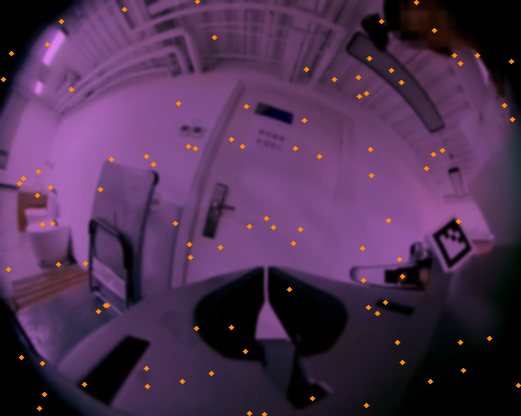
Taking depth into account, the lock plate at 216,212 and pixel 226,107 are 30.3 inches apart.
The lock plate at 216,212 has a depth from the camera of 27.4 inches.
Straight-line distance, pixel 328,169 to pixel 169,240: 47.4 inches.
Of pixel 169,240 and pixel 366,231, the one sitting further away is pixel 366,231.
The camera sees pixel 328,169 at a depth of 32.1 inches.
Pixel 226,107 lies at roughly 29.2 inches from the camera.
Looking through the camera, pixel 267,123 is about 30.3 inches away.
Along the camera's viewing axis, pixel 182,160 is 28.2 inches out.
